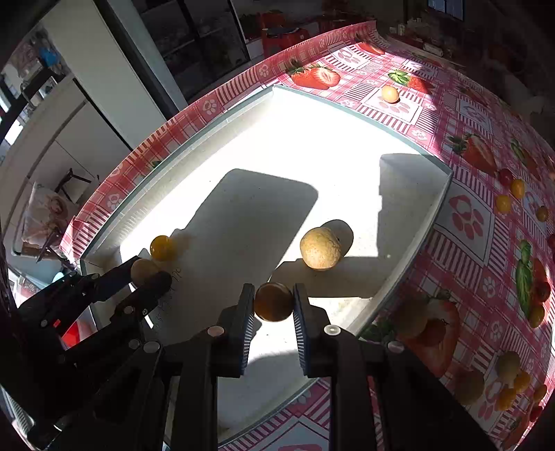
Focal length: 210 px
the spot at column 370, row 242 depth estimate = 141 millimetres
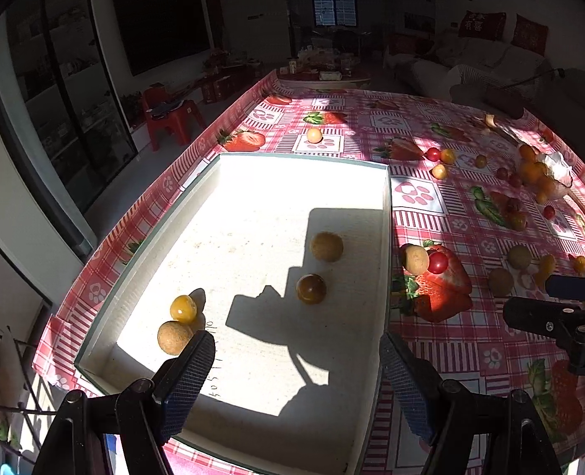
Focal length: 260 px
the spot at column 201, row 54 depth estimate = 2742 millimetres
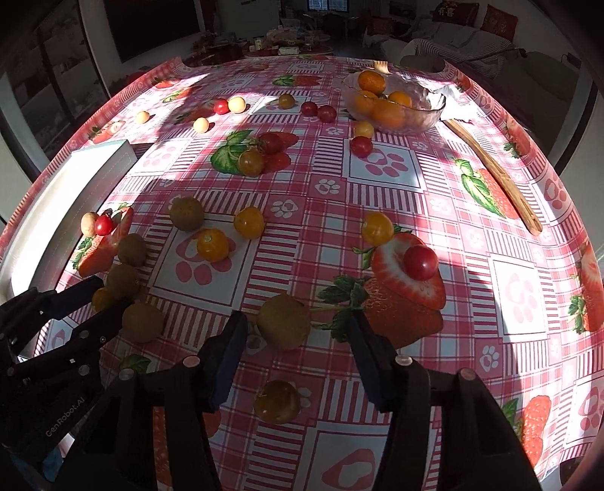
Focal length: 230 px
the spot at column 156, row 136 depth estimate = 258 millimetres
